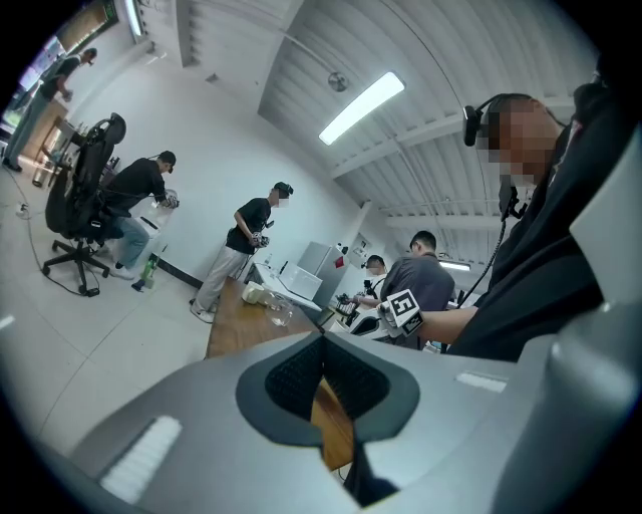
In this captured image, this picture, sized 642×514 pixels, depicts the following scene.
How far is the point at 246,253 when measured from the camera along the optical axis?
4.789 ft

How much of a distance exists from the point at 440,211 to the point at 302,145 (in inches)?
101.44

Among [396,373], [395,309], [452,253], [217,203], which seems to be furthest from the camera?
[452,253]

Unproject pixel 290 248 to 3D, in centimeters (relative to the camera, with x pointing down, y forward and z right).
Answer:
(-11.4, 238.9, -48.4)

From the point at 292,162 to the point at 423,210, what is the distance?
7.875 feet

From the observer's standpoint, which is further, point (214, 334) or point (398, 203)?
point (398, 203)

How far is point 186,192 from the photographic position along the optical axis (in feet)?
5.002

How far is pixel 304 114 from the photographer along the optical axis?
176.0cm

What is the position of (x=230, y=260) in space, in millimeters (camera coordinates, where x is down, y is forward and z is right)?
(49, 1363, -890)

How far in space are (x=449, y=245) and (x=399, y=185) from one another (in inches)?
67.92

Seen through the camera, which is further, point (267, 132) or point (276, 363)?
point (267, 132)

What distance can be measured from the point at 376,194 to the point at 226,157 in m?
2.599

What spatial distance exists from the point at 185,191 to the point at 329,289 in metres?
2.450

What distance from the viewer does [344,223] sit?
286.4 cm

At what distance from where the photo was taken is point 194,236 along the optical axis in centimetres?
167.2

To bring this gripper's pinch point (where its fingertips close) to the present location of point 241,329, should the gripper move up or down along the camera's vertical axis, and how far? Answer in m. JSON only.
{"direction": "down", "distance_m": 0.199}

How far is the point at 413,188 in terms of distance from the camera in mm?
2047

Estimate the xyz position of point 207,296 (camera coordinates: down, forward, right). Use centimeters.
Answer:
(43.3, 134.7, -119.3)

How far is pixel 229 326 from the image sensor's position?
1.385ft

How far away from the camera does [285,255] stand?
7.745 feet

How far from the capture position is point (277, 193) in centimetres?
153.7

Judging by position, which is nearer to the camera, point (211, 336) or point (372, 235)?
point (211, 336)

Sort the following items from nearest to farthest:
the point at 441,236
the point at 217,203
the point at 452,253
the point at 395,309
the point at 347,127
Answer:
1. the point at 395,309
2. the point at 347,127
3. the point at 217,203
4. the point at 441,236
5. the point at 452,253

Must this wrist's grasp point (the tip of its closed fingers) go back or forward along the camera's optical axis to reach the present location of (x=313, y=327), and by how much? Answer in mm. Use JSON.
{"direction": "forward", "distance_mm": 774}

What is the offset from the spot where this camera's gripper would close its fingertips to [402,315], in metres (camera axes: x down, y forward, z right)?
(0.082, 0.192, 0.176)

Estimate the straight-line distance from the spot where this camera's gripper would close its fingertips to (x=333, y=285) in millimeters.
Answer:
2168

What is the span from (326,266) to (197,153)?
243.8 centimetres
